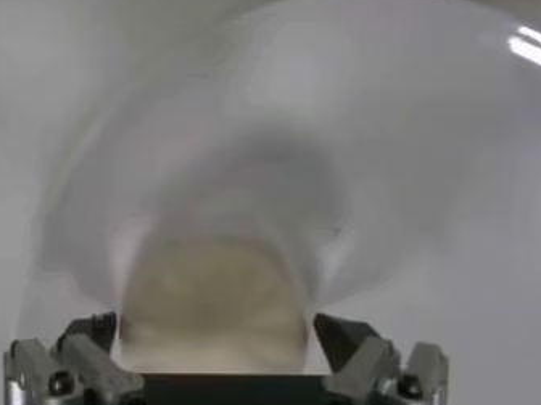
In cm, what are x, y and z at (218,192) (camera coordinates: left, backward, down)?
(2.5, -24.9, -0.5)

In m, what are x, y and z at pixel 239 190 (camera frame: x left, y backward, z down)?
(0.016, -0.251, -0.006)

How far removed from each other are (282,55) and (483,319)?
15.5cm

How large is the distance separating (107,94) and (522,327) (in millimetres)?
226

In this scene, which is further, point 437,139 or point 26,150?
point 437,139

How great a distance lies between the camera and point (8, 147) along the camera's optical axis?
24.2 centimetres

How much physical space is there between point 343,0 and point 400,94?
0.051 metres

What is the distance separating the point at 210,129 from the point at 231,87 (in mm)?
21

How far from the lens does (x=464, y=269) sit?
267 millimetres

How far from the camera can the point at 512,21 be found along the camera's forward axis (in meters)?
0.265

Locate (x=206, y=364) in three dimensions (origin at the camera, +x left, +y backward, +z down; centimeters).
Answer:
(3.0, -24.3, 7.4)

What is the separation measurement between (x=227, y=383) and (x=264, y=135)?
0.126m

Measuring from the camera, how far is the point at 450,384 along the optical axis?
261 millimetres

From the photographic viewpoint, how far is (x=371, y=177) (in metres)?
0.263

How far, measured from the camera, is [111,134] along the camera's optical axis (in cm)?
23.0

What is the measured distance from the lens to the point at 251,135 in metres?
0.252

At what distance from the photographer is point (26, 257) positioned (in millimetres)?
238

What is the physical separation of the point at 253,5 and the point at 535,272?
7.34 inches

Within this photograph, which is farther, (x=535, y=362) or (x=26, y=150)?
(x=535, y=362)

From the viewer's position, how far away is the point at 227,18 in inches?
10.44
